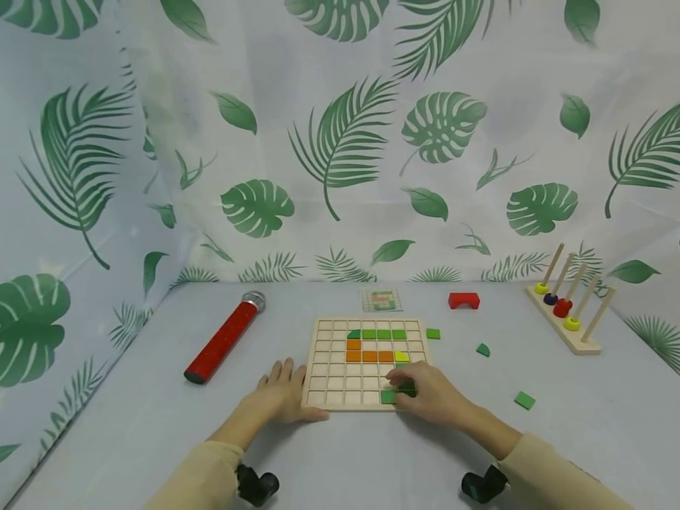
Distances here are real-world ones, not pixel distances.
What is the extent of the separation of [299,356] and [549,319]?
1.713 feet

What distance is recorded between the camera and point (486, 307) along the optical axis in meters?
0.734

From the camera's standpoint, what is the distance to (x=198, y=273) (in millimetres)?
850

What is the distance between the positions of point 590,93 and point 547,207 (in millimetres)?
233

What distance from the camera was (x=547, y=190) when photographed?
2.123 feet

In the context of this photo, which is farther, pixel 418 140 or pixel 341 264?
pixel 341 264

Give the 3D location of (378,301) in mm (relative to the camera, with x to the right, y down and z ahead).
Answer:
(88, 117, 773)

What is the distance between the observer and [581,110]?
1.815 ft

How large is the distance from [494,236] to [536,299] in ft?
0.623

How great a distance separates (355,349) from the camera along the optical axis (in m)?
0.642

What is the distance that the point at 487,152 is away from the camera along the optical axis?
61.4 cm

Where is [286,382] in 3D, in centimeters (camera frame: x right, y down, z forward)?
(-8.4, 22.3, 54.9)

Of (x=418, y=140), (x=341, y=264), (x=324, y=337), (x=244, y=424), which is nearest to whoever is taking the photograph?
(x=244, y=424)

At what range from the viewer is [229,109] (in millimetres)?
602

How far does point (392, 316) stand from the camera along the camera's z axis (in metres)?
0.721

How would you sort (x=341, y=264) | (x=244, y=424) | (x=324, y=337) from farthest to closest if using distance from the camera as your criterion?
(x=341, y=264), (x=324, y=337), (x=244, y=424)

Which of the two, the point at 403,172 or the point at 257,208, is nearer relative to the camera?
the point at 403,172

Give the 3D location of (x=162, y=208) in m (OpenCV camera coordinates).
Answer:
(-0.318, -0.092, 0.648)

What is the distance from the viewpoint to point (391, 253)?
30.73 inches

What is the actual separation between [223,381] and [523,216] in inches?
26.59

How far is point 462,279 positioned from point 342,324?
1.108ft

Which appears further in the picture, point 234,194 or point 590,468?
point 234,194

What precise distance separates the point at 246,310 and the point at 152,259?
220 millimetres
